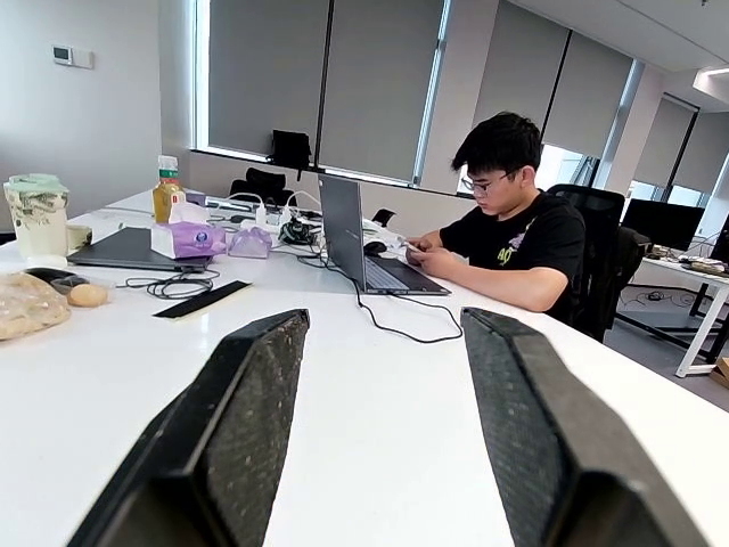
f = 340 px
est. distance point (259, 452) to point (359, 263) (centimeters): 70.6
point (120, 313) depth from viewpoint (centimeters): 50.8
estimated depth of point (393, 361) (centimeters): 50.6
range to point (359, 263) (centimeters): 76.7
